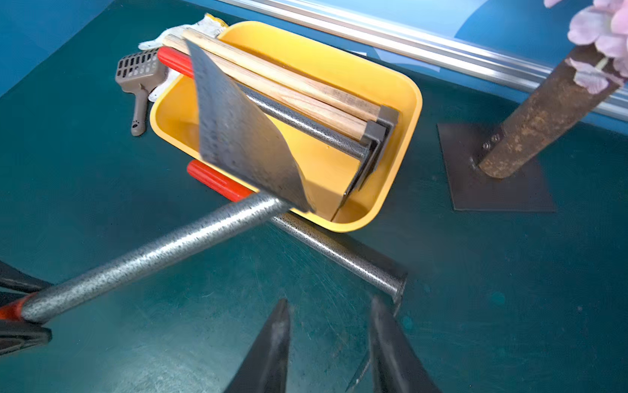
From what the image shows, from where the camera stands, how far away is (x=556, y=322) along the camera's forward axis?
1.014ft

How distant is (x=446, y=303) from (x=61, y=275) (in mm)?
516

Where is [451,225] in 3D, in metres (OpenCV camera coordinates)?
(0.198, 0.038, 0.359)

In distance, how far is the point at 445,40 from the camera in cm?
38.6

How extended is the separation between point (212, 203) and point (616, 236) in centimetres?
58.2

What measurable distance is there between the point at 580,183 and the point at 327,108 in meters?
0.40

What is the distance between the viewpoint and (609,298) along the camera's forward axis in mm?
314

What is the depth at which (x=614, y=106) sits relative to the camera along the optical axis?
1.112 feet

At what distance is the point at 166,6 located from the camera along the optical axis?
0.59m

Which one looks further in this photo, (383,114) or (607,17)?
(383,114)

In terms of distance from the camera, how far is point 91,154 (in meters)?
0.44

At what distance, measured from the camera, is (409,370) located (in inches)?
2.74

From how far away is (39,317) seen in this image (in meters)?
0.22

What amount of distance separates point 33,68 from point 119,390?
0.61 metres

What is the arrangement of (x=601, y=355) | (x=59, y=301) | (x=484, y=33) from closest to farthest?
(x=59, y=301)
(x=601, y=355)
(x=484, y=33)

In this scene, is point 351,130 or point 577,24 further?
point 351,130

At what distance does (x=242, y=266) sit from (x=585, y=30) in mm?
408

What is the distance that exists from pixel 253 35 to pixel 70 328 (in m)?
0.47

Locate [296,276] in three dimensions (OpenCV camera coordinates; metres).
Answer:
(-0.023, 0.099, 0.347)

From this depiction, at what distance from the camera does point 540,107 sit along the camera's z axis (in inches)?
10.22

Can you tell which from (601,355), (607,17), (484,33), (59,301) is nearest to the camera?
(607,17)

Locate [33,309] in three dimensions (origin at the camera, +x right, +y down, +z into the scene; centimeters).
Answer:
(-22.2, 8.2, 21.5)

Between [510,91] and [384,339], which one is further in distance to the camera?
[510,91]
